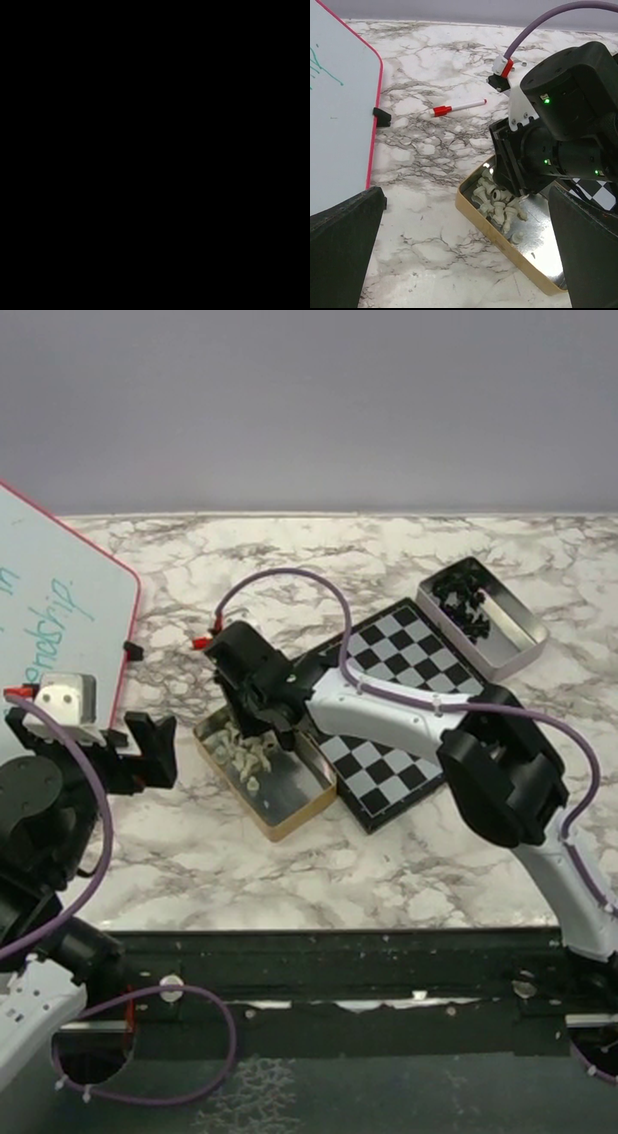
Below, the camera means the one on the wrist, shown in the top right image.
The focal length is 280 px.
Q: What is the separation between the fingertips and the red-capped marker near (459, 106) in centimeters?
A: About 38.0 centimeters.
